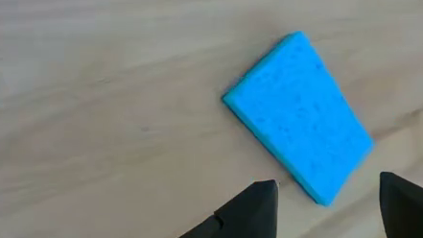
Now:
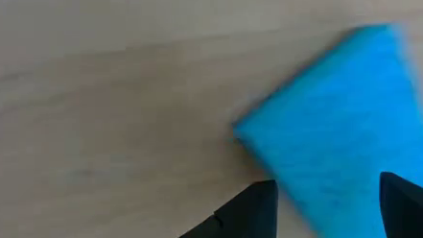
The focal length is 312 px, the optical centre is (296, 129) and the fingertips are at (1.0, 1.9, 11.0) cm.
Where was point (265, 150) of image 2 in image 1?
[244, 111]
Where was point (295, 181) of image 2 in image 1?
[267, 131]
